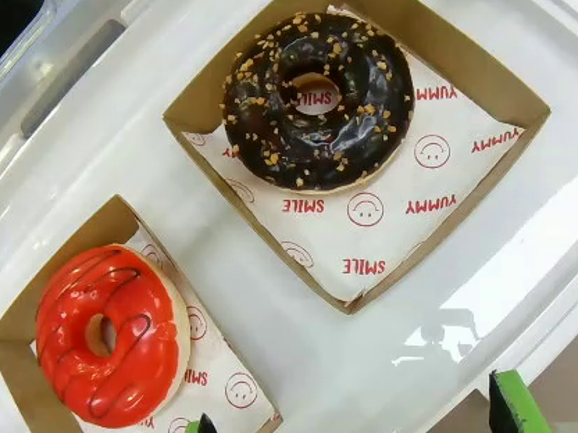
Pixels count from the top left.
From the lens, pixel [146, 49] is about 0.294 m away.
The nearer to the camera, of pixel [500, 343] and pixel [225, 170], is pixel [500, 343].
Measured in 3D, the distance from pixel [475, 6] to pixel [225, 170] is 0.155 m.
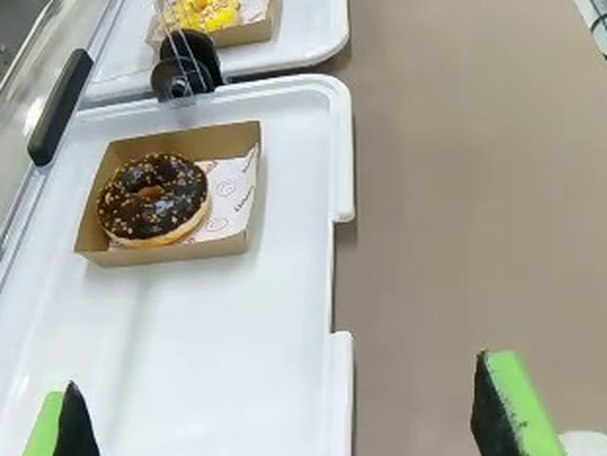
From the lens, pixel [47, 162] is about 0.348 m away.
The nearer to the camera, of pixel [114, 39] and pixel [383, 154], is pixel [383, 154].
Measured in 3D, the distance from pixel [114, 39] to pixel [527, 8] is 0.461 m.
